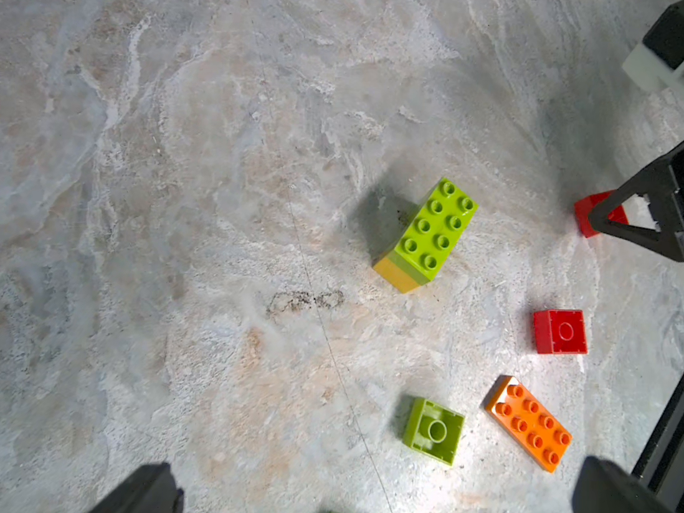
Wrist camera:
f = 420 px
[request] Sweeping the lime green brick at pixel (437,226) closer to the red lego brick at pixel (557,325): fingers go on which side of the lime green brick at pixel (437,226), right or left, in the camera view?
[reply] left
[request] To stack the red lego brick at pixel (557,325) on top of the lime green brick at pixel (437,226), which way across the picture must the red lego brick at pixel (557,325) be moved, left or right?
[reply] left
